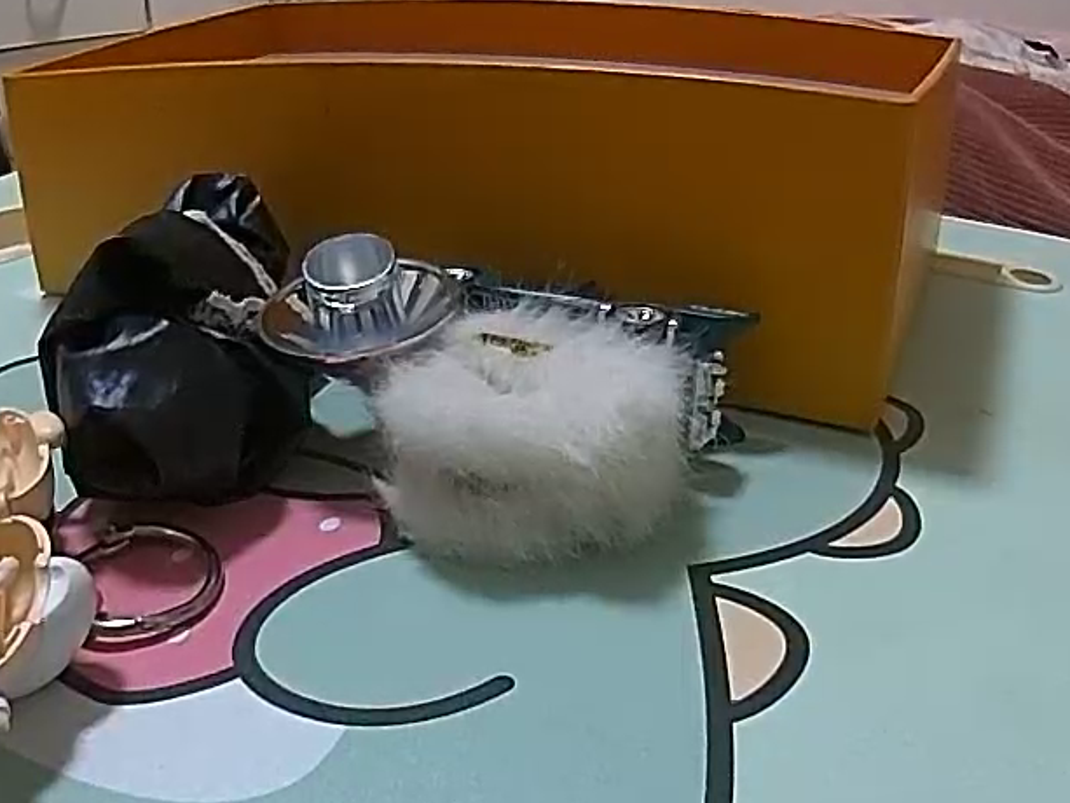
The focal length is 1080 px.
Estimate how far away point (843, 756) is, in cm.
13.6
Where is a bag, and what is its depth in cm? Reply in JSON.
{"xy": [175, 412], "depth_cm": 16.5}
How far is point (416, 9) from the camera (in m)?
0.326
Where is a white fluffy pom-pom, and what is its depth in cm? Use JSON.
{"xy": [533, 437], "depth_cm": 16.1}
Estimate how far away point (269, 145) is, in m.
0.226
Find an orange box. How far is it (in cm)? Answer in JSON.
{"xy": [639, 152], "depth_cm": 19.5}
